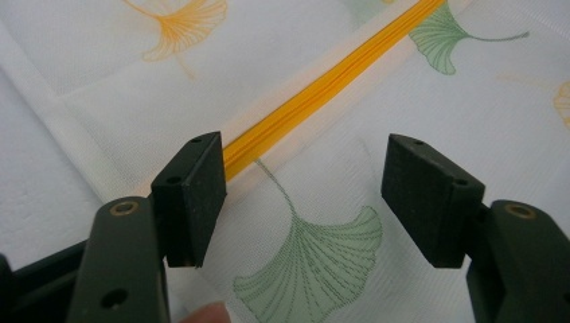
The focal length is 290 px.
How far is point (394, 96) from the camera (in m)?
0.14
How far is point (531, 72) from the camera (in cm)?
14.8
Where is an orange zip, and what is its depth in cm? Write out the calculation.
Pixel: (323, 92)
Endpoints: (323, 74), (338, 94)
Span in pixels = sqrt((338 - 323)^2 + (94 - 74)^2) = 25 px
Physical span: about 1.2 cm
Distance = focal length * physical span / span in pixels = 290 * 1.2 / 25 = 13.9 cm
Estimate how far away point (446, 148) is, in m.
0.13
